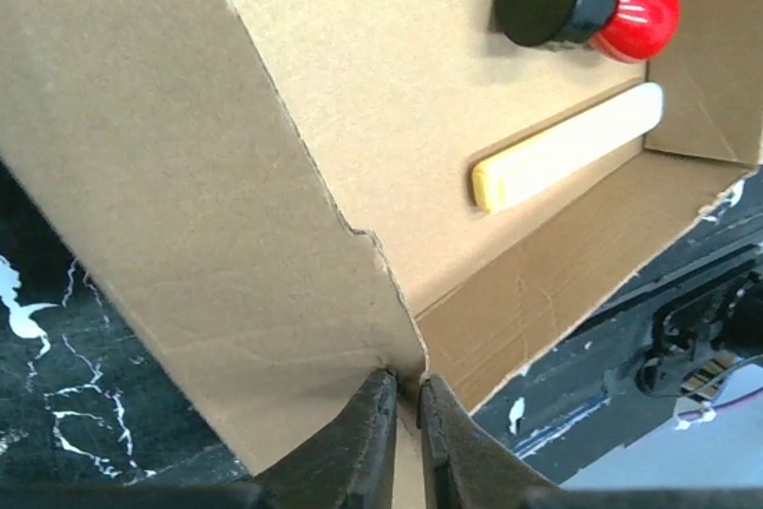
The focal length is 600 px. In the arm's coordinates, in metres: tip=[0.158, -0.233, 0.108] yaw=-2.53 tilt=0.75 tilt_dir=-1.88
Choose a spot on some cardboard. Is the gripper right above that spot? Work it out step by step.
Cardboard: at (241, 122)
Spot straight below the gripper: (254, 268)
Offset right in the picture: about -0.032 m
Offset up in the picture: about 0.064 m
Picture right, in the arm's axes = (cos(yaw), sin(yaw)) = (cos(-2.53), sin(-2.53)) = (-0.819, -0.574)
Picture up, in the arm's axes = (-sin(yaw), cos(yaw)) = (0.574, -0.819)
Move = offset right * picture right + offset up * picture up = -0.032 * (-0.819, -0.574) + 0.064 * (0.574, -0.819) = (0.063, -0.034) m
Target = tip + move = (0.158, -0.233) + (0.063, -0.034) = (0.221, -0.267) m
Distance to move = sqrt(0.063^2 + (-0.034)^2) = 0.072 m
Lined up (within 0.02 m)? 0.072 >= 0.02, so no
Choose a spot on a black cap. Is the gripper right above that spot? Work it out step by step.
Black cap: at (553, 7)
Spot straight below the gripper: (254, 268)
Offset right in the picture: about 0.114 m
Offset up in the picture: about 0.086 m
Picture right, in the arm's axes = (cos(yaw), sin(yaw)) = (cos(-2.53), sin(-2.53)) = (-0.819, -0.574)
Picture up, in the arm's axes = (-sin(yaw), cos(yaw)) = (0.574, -0.819)
Move = offset right * picture right + offset up * picture up = 0.114 * (-0.819, -0.574) + 0.086 * (0.574, -0.819) = (-0.044, -0.136) m
Target = tip + move = (0.158, -0.233) + (-0.044, -0.136) = (0.114, -0.369) m
Distance to move = sqrt((-0.044)^2 + (-0.136)^2) = 0.143 m
Lined up (within 0.02 m)? 0.143 >= 0.02, so no
